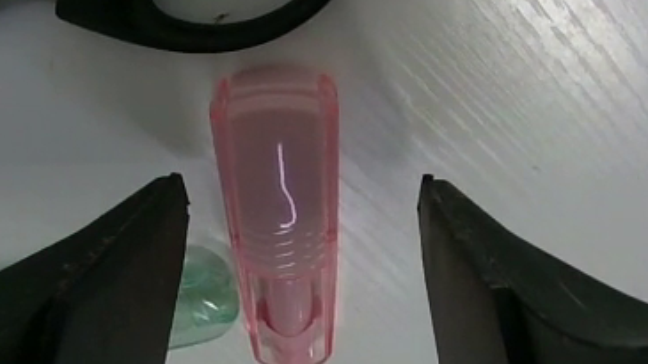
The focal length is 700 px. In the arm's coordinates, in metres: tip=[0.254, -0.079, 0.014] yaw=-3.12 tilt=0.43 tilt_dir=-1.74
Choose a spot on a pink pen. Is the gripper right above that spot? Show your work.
Pink pen: at (275, 212)
Going straight down, the gripper lands at: (299, 181)
Error right in the image ≈ -0.005 m
Error up in the image ≈ -0.008 m
Image right, in the arm's axes = (cos(yaw), sin(yaw)) = (cos(-3.12), sin(-3.12)) = (-1.000, -0.022)
Image up, in the arm's axes = (-sin(yaw), cos(yaw)) = (0.022, -1.000)
Move = error right * image right + error up * image up = -0.005 * (-1.000, -0.022) + (-0.008) * (0.022, -1.000) = (0.005, 0.008) m
Target = tip + move = (0.254, -0.079) + (0.005, 0.008) = (0.259, -0.071) m
Length of the move = sqrt(0.005^2 + 0.008^2) = 0.009 m
Lined up (within 0.02 m)? 0.009 < 0.02, so yes
